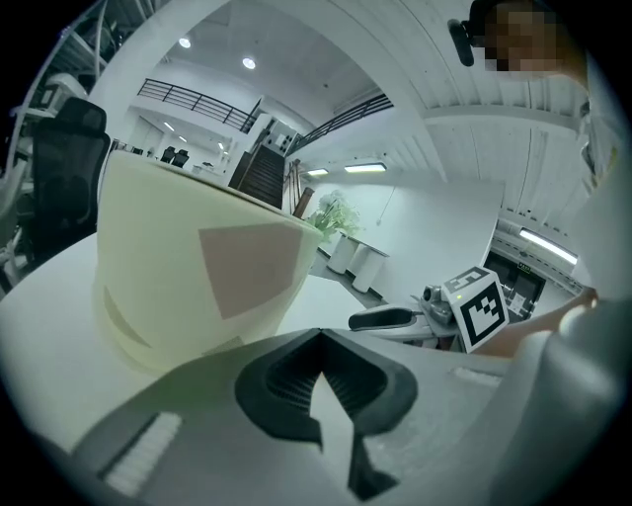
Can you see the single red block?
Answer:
no
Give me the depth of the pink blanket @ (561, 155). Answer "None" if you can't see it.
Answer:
None
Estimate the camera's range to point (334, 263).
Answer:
2.91 m
